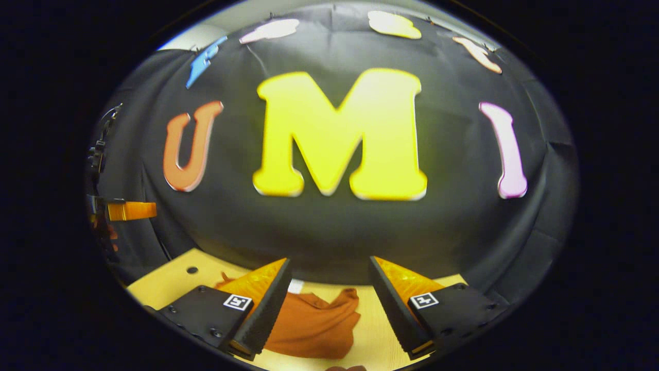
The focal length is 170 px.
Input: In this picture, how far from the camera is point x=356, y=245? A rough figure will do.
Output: 0.33 metres
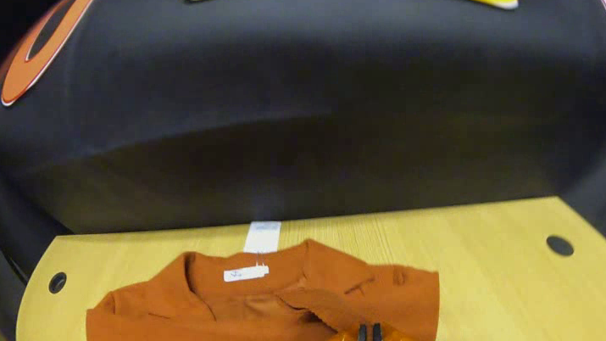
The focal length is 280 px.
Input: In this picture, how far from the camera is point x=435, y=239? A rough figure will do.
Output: 0.32 metres
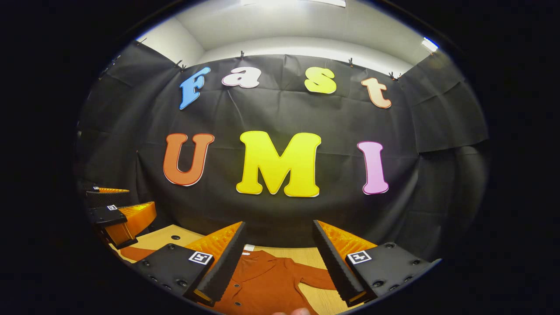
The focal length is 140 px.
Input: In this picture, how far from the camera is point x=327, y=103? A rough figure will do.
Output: 0.66 metres
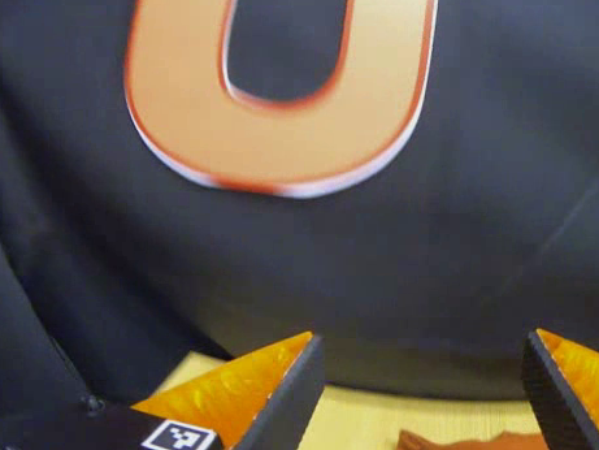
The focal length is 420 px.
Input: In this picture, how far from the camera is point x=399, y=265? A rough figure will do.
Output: 0.33 metres
